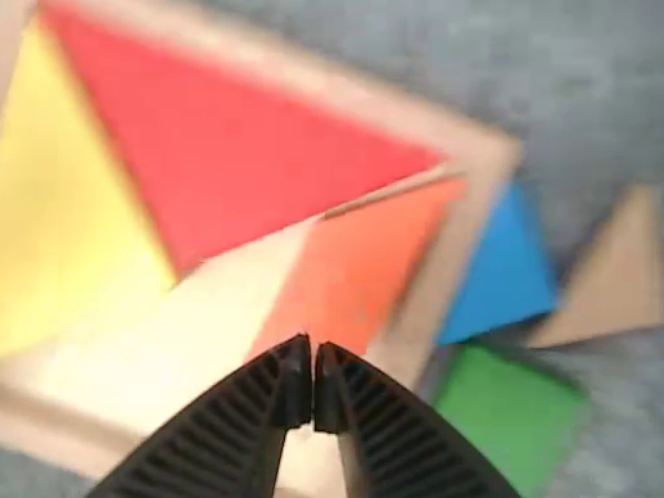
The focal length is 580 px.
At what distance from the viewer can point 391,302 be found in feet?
0.462

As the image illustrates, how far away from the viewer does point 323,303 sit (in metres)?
0.142

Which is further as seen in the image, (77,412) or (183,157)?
(77,412)

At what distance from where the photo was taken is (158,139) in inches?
5.38

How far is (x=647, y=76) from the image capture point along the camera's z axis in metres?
0.138

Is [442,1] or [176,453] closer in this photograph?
[176,453]

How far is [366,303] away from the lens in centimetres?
14.1

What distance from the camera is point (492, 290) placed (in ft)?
0.462

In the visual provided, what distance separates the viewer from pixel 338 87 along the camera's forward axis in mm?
132

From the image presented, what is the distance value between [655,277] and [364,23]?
9.2cm

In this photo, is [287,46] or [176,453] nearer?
[176,453]

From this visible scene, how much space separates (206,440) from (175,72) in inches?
3.28

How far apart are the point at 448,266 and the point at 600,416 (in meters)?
0.061

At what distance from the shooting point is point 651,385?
152 millimetres

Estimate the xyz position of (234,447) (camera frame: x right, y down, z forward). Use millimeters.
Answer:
(-15, 31, 92)

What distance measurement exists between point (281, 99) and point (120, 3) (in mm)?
41

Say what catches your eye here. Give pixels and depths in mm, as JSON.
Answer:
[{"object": "tan triangle", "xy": [615, 274], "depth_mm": 140}]

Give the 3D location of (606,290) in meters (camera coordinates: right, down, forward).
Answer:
(0.066, 0.010, 0.140)
